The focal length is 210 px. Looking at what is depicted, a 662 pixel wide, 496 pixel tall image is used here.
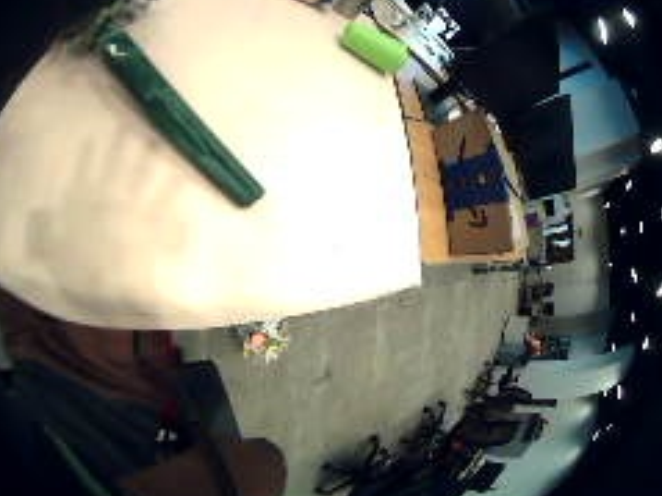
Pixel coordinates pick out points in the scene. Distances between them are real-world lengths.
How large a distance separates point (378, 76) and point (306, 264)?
0.379 metres

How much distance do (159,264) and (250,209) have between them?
9.8 cm

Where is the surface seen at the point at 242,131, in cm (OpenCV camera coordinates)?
(-8.8, -11.8, 18.4)

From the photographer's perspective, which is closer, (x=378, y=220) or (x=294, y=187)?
(x=294, y=187)

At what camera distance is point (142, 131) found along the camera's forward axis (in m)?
0.125

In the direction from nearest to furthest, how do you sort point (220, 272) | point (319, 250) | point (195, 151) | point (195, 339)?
point (195, 151), point (220, 272), point (319, 250), point (195, 339)

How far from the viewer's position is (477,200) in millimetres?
429

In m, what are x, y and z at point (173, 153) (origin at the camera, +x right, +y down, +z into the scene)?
(-0.140, -0.082, 0.145)

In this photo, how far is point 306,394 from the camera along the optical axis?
107.8 cm

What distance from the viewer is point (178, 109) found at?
11.6cm

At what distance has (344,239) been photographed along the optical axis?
260 mm

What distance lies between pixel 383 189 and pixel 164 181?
27.7 centimetres

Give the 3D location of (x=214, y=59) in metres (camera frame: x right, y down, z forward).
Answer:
(-0.123, -0.209, 0.156)

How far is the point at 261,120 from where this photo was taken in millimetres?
196

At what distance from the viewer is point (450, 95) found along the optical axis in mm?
525

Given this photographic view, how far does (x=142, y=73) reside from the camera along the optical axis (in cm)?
8.7

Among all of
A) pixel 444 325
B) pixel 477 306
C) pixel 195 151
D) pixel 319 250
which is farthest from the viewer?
pixel 477 306

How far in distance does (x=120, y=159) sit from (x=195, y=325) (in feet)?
0.541

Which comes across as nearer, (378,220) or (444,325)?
(378,220)

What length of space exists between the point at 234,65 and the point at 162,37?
9.7 cm

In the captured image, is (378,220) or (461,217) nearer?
(378,220)

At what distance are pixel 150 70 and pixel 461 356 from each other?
3160 mm

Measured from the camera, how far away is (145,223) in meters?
0.135
